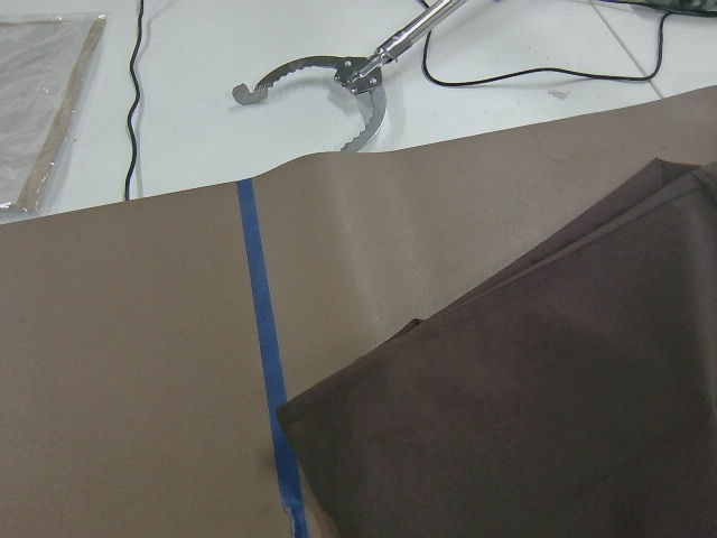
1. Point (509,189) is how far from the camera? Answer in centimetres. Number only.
33
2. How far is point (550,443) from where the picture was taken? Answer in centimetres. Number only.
26
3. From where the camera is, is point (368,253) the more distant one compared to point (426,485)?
yes
